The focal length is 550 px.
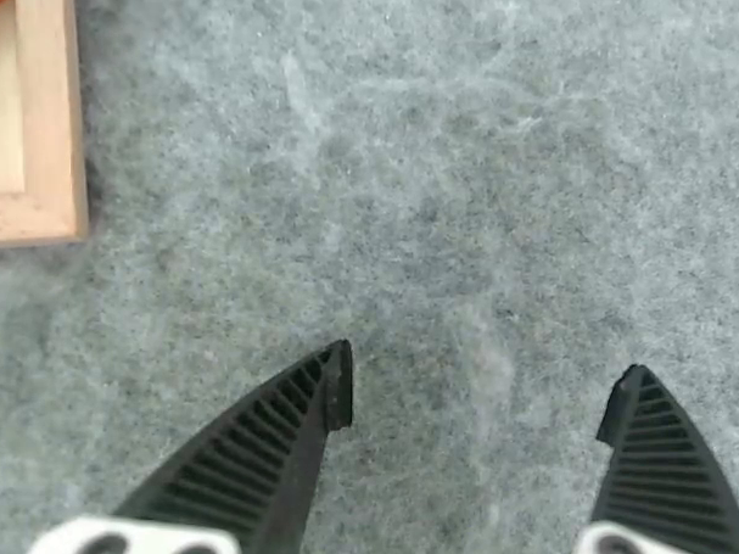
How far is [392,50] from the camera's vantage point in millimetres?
154

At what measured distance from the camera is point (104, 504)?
0.126 metres

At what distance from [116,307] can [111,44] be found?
6.5cm

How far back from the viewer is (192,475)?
88 millimetres

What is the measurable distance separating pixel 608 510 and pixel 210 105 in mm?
125

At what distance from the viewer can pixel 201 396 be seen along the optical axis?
0.133 meters

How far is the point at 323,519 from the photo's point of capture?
135 millimetres

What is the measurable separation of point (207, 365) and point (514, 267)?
0.087m

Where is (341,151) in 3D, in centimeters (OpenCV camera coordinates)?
(-0.7, -3.4, 14.7)

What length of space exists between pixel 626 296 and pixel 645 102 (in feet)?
0.206

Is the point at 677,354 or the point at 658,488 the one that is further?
the point at 677,354

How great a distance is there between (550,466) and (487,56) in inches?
4.67

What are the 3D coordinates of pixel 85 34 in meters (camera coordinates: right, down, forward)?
(-0.069, -0.059, 0.136)

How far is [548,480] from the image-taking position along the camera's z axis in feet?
0.495

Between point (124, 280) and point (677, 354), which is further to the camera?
point (677, 354)

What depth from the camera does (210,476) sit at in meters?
0.088

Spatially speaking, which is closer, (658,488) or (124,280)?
(658,488)

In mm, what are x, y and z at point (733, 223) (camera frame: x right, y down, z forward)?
(118, -17, 175)

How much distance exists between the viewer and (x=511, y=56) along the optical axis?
0.162 meters

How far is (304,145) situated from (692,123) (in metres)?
0.127

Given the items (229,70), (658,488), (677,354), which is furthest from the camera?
(677,354)

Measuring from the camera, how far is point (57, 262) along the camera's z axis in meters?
0.129

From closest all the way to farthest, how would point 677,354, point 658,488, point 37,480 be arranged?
point 658,488
point 37,480
point 677,354
